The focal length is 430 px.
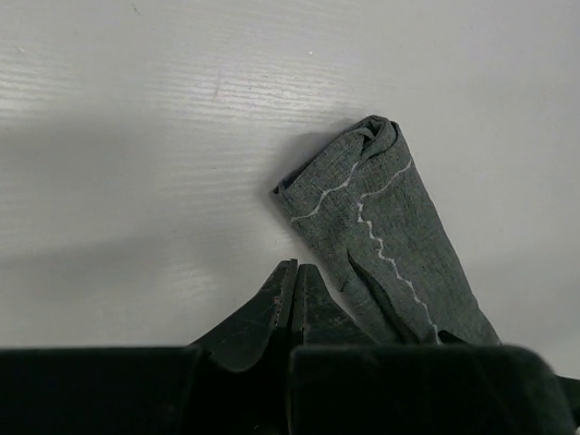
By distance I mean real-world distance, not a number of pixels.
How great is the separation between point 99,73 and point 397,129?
0.155 m

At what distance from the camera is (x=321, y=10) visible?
0.236 metres

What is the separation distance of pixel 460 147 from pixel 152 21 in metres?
0.221

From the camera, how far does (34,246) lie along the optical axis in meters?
0.192

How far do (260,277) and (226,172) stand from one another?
6.4 cm

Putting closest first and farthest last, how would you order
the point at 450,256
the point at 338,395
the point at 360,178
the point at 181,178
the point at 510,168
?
the point at 338,395
the point at 181,178
the point at 360,178
the point at 450,256
the point at 510,168

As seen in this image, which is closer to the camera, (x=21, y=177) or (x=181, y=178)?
(x=21, y=177)

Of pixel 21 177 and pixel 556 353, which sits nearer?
pixel 21 177

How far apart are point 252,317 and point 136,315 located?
146 millimetres

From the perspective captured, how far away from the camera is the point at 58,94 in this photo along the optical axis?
0.611ft

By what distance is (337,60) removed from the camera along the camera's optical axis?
0.246m

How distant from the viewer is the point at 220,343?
7.8cm

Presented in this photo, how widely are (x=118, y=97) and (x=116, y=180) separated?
0.038 metres

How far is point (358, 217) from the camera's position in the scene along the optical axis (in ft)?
0.833

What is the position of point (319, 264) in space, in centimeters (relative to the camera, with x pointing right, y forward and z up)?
(1.9, 26.6, -2.9)

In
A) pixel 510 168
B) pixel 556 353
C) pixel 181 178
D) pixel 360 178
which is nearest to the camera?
pixel 181 178

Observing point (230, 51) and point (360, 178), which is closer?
point (230, 51)

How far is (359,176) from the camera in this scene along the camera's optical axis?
244mm

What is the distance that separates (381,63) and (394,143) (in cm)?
5.7

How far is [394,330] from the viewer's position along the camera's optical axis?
28.8 cm

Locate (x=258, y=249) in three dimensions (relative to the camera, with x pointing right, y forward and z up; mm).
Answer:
(-17, 245, -18)

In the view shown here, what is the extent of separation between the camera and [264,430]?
6.1cm

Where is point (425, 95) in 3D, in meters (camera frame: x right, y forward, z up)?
(0.091, 0.283, 0.082)
